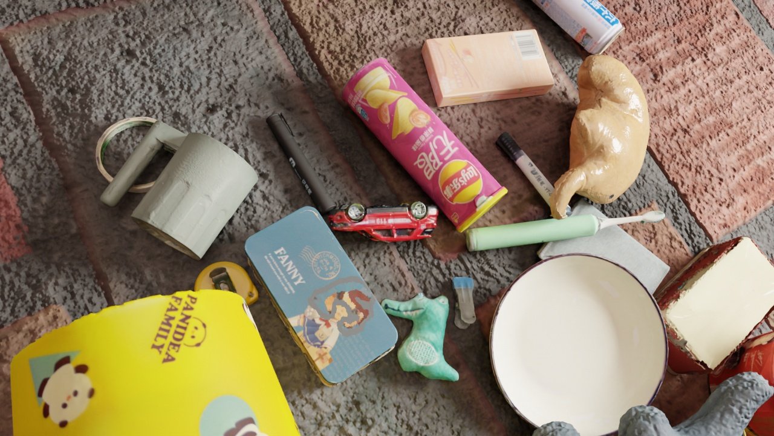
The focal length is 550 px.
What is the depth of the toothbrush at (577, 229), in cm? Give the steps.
Opposite edges: (466, 241), (664, 213)
Physical span across the view ≈ 22.6 cm
Span in pixels = √((664 − 466)² + (241 − 213)²) = 200 px
Depth = focal length × physical span ÷ span in pixels = 550 × 22.6 ÷ 200 = 62.1 cm
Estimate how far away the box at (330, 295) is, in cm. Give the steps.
Opposite edges: (272, 223), (365, 367)
Physical span across the view ≈ 17.4 cm
Span in pixels = √((365 − 272)² + (367 − 223)²) = 171 px
Depth = focal length × physical span ÷ span in pixels = 550 × 17.4 ÷ 171 = 56.0 cm
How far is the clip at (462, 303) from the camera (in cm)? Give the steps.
Opposite edges: (462, 276), (465, 328)
Physical span across the view ≈ 5.7 cm
Span in pixels = √((465 − 462)² + (328 − 276)²) = 52 px
Depth = focal length × physical span ÷ span in pixels = 550 × 5.7 ÷ 52 = 60.3 cm
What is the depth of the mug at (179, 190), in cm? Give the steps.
Opposite edges: (102, 134), (230, 219)
Physical span across the view ≈ 15.6 cm
Span in pixels = √((230 − 102)² + (219 − 134)²) = 154 px
Depth = focal length × physical span ÷ span in pixels = 550 × 15.6 ÷ 154 = 55.7 cm
